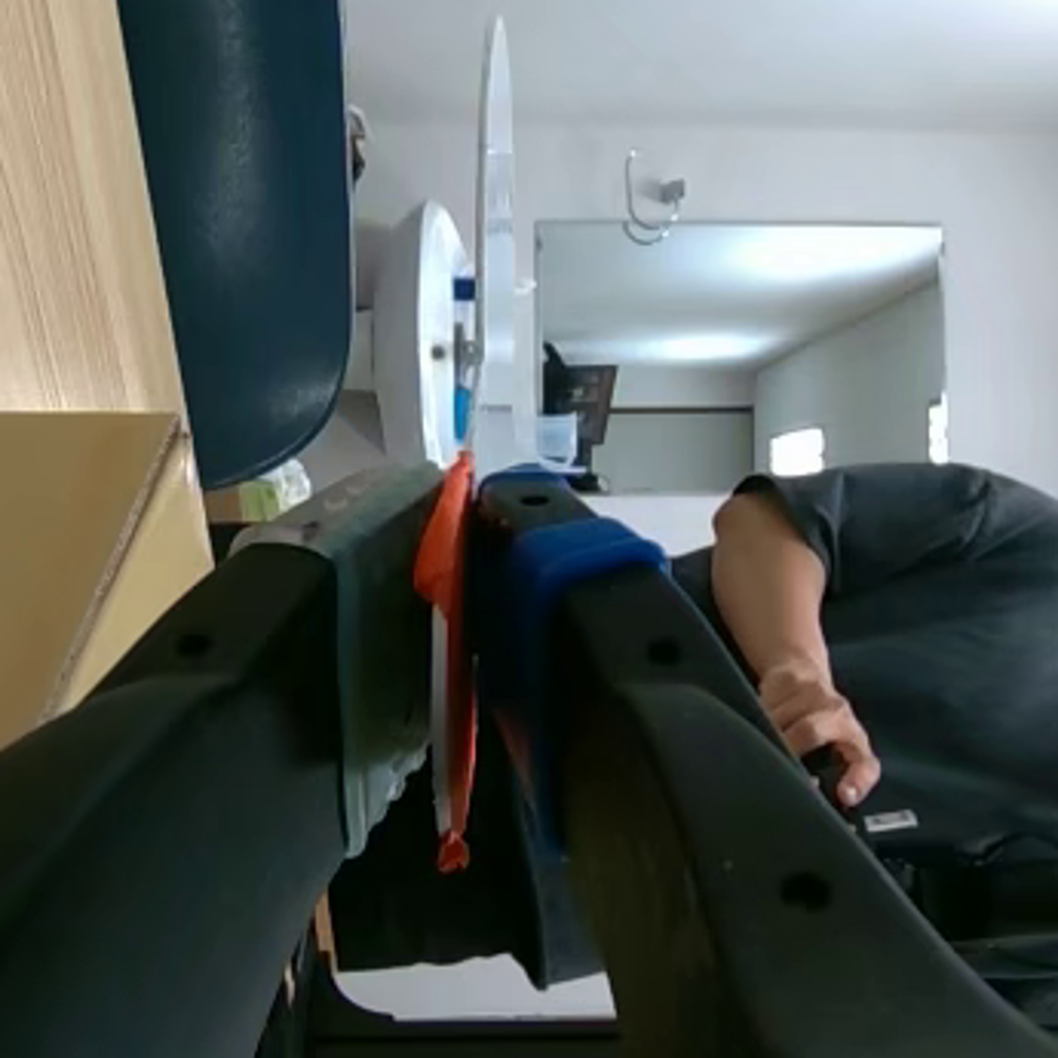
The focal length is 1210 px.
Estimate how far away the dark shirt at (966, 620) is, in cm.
108.0
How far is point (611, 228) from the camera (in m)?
2.755
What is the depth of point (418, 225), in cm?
237.1
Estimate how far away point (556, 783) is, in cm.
10.4
